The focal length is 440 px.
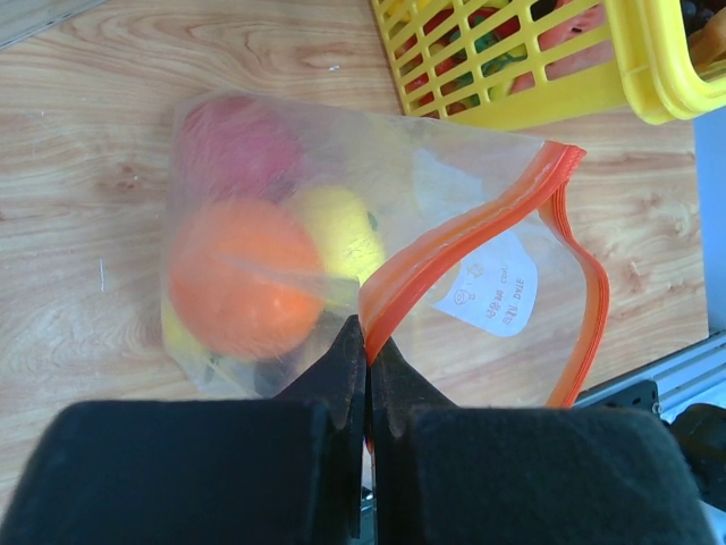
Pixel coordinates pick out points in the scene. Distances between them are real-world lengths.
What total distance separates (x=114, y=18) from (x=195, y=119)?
0.081 m

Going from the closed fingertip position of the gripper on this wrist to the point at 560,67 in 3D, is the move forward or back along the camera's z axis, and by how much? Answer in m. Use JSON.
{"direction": "forward", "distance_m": 0.084}

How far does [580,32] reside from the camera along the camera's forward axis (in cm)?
22.2

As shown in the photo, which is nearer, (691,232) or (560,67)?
(560,67)

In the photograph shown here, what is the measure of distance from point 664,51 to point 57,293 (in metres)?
0.351

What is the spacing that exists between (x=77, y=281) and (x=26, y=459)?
11.6 centimetres

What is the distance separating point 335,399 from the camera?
83mm

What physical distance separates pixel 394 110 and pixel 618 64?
221mm

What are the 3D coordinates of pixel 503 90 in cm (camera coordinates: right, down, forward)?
(8.3, -11.6, 27.5)

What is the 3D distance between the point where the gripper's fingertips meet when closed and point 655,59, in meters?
0.159

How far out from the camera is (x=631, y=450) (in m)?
0.033

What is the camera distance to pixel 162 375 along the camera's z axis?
31.0 centimetres

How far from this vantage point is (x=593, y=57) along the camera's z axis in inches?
8.43

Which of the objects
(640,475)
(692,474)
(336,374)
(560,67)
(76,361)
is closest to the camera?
(640,475)

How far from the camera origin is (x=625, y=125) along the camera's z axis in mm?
532

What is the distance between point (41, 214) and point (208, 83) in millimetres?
142

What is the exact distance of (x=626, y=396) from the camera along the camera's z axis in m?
0.532

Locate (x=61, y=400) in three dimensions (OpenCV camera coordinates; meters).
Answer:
(-0.200, 0.080, 0.284)

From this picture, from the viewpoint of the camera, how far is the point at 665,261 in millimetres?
575

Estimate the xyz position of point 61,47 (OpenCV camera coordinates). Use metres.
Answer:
(-0.197, -0.147, 0.280)

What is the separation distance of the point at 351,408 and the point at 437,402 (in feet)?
0.053

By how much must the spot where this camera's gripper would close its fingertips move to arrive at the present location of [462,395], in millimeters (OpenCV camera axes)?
(90, 97, 280)

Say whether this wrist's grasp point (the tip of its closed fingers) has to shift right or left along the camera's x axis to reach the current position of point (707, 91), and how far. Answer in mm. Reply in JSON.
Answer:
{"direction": "right", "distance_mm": 138}

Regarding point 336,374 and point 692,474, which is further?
point 692,474

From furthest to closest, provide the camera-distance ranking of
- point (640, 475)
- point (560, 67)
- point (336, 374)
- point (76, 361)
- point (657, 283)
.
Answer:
point (657, 283)
point (76, 361)
point (560, 67)
point (336, 374)
point (640, 475)

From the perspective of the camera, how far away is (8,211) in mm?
270

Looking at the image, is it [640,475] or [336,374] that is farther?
[336,374]
